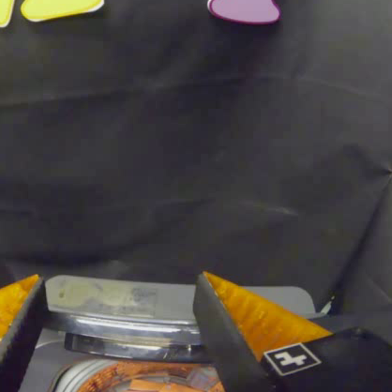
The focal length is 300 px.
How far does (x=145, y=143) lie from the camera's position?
1.491 ft

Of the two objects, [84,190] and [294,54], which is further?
[84,190]

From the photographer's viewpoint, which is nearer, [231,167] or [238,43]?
[238,43]

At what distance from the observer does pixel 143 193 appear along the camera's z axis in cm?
50.4

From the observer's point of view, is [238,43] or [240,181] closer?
[238,43]

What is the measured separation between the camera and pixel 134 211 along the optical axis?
0.52 meters

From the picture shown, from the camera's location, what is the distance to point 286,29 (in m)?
0.36

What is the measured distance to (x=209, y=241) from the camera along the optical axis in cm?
56.0

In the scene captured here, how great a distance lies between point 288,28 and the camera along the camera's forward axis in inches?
13.99

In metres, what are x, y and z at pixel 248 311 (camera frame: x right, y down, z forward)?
(0.025, 0.057, 0.121)

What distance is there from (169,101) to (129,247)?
12.77 inches

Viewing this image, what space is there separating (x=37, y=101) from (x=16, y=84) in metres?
0.05

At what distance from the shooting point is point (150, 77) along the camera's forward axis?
1.287ft

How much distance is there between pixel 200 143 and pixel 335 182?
0.837 feet

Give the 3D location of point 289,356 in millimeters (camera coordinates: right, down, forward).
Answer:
(32, 56, 77)

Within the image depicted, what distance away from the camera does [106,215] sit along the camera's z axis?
0.52 meters

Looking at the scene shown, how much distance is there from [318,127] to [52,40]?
42.9 cm

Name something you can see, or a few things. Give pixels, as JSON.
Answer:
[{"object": "top-loading washing machine", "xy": [118, 302]}]
